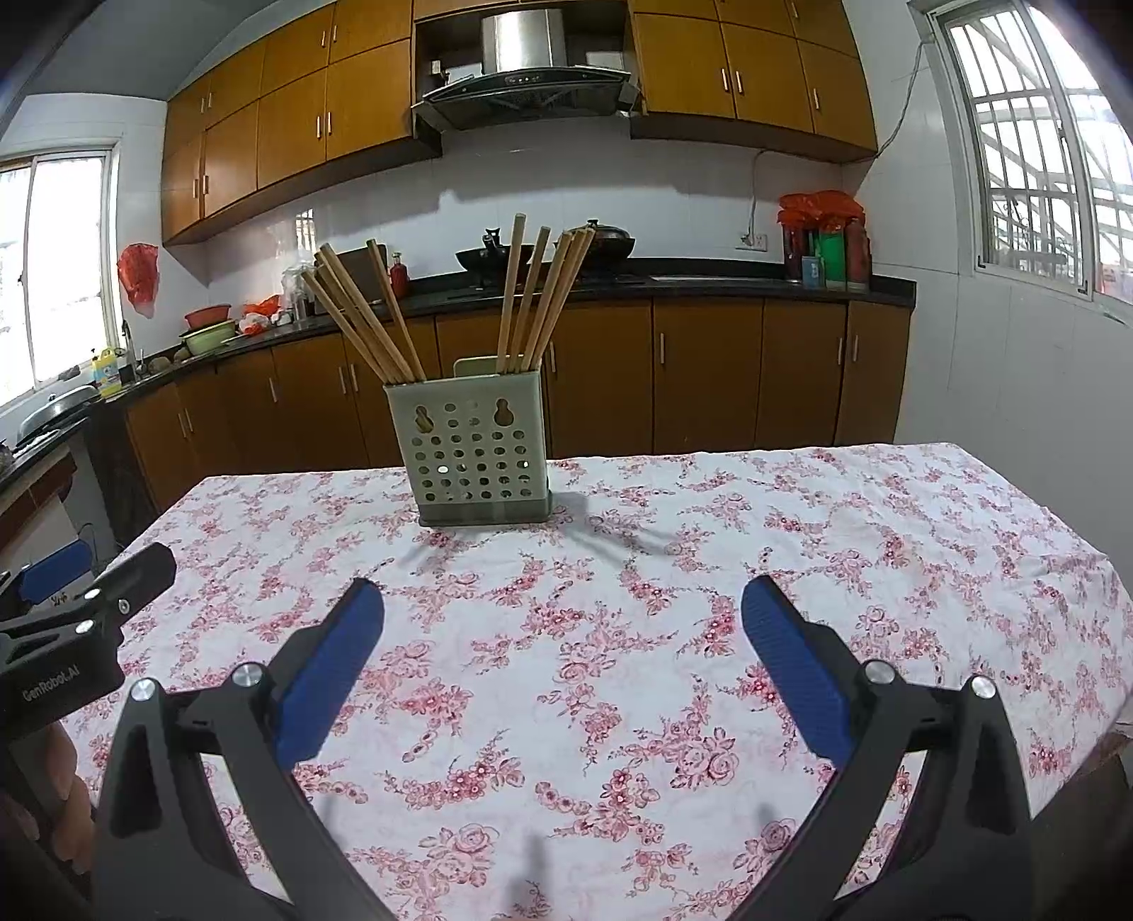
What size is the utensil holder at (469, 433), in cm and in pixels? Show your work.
True size ≈ 15.3 cm
Opposite edges: (460, 361), (475, 524)
Size in pixels = √((475 − 460)² + (524 − 361)²) = 164 px
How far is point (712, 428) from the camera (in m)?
1.557
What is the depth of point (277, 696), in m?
0.062
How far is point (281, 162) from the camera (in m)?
1.255
